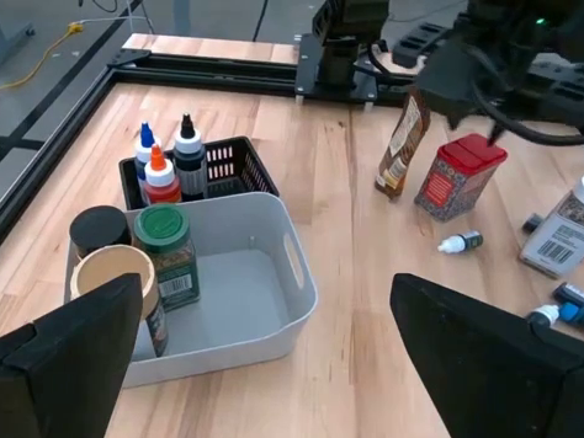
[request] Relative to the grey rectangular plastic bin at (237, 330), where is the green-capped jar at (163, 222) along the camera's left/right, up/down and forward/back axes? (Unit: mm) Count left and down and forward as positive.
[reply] (59, -101, -55)
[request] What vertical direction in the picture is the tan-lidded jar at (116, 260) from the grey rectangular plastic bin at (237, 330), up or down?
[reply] up
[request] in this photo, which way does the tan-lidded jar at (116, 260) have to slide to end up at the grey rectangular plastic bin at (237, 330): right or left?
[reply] right
